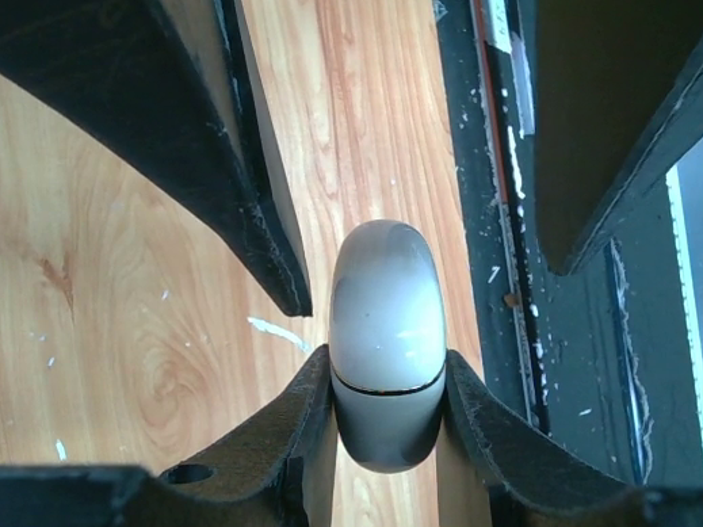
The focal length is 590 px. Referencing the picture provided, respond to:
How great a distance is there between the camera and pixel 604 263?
356 mm

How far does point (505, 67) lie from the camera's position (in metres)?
0.35

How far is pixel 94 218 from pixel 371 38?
169 millimetres

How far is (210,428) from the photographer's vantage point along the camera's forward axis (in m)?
0.28

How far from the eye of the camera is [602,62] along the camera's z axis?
89mm

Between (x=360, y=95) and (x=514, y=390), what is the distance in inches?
7.35

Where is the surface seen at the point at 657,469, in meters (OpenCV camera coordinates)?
(0.195, 0.131, 0.351)

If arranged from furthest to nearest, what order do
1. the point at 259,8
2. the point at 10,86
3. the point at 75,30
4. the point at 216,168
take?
the point at 259,8 → the point at 10,86 → the point at 216,168 → the point at 75,30

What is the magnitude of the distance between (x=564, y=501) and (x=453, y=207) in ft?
0.89

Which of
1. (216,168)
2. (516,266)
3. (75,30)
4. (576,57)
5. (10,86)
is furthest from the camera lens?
(516,266)

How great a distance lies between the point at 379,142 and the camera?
0.32 metres

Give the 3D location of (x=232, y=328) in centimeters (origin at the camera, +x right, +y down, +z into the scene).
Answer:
(-5.6, 3.1, 28.4)

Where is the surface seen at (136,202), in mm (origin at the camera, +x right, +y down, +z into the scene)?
(-97, -27, 276)

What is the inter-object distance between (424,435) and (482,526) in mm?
35

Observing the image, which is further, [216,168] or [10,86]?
[10,86]

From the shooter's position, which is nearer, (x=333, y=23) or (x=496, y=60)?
(x=333, y=23)

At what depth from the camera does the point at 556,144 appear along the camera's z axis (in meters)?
0.11

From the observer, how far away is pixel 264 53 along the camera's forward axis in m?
0.30

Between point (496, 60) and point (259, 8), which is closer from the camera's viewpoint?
point (259, 8)

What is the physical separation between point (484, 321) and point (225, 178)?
10.91 inches

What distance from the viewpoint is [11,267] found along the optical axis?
0.26 metres

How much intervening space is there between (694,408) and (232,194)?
0.39 metres

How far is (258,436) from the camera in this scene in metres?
0.09
